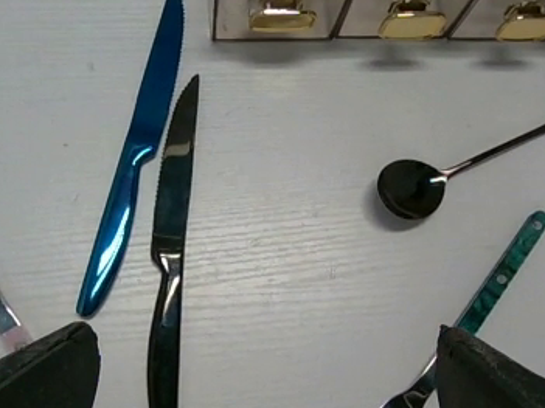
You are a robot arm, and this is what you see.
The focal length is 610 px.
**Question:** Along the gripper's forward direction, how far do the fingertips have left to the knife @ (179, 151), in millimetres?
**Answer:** 201 millimetres.

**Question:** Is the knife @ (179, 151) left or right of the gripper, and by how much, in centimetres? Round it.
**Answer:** Left 6 centimetres.

